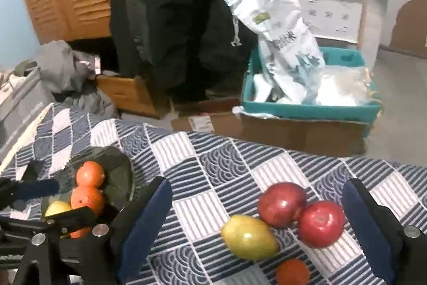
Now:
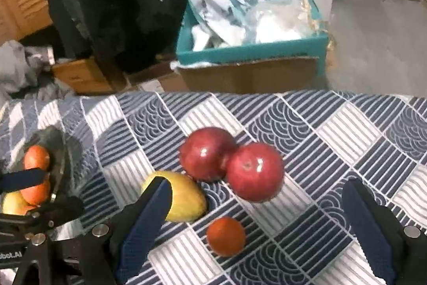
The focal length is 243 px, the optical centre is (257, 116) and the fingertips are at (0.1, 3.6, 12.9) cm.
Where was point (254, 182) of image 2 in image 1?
[324, 233]
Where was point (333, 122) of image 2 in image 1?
[382, 187]
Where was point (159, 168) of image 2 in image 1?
[230, 210]
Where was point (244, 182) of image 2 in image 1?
[316, 232]
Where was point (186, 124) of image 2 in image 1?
[258, 173]
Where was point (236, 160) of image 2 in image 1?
[310, 214]
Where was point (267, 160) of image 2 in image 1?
[335, 216]
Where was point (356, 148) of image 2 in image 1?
[398, 210]
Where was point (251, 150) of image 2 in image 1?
[324, 207]
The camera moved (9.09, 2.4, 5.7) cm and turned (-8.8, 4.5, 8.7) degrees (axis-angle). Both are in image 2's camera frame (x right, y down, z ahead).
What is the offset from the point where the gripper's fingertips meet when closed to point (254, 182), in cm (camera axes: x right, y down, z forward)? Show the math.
Match in image 1: (324, 233)
Lens distortion: too large to triangulate
Estimated depth ≈ 26.7 cm
Right of the camera ≈ -0.3 cm
Down from the camera ≈ 7.4 cm
Offset = (right, down, depth) - fingertips = (-0.3, 7.4, 26.7) - (0.1, 3.6, 12.9) = (-0.4, 3.8, 13.8) cm
Between the fingers? no
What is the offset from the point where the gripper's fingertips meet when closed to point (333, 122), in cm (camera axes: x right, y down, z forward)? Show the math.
Match in image 1: (382, 187)
Lens distortion: too large to triangulate
Estimated depth ≈ 34.7 cm
Right of the camera ≈ 11.2 cm
Down from the camera ≈ 0.8 cm
Offset = (right, down, depth) - fingertips = (11.2, 0.8, 34.7) - (0.1, 3.6, 12.9) = (11.1, -2.8, 21.8) cm
Between the fingers? no
